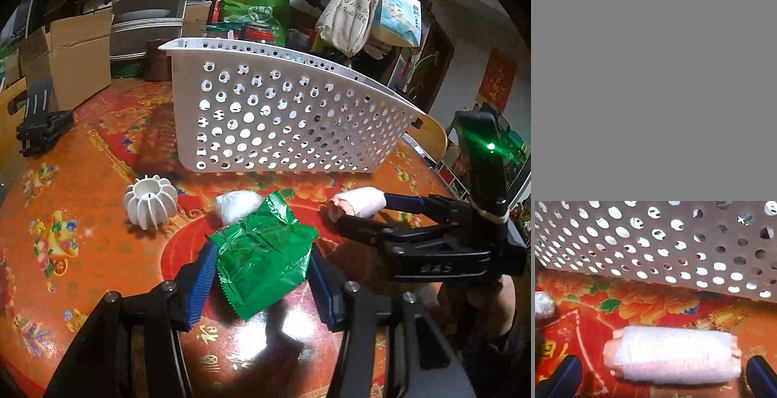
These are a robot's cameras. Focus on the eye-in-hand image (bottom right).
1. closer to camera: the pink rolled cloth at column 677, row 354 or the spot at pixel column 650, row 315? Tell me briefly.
The pink rolled cloth at column 677, row 354 is in front.
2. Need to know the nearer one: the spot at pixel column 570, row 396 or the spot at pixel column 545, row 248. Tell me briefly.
The spot at pixel column 570, row 396 is closer to the camera.
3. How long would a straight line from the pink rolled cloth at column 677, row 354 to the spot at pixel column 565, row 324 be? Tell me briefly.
Approximately 109 mm.
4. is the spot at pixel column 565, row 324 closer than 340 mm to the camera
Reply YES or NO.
YES
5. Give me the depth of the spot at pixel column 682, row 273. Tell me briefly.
Around 143 mm.
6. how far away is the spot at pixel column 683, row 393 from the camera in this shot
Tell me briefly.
Close to 122 mm.
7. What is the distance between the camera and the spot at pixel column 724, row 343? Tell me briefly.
I'd estimate 110 mm.
